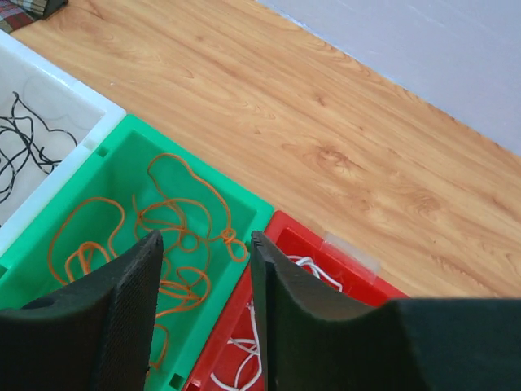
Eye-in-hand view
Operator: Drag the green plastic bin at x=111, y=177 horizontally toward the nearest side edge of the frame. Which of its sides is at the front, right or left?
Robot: Left
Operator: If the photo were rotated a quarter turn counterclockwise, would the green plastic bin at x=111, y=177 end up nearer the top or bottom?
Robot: Bottom
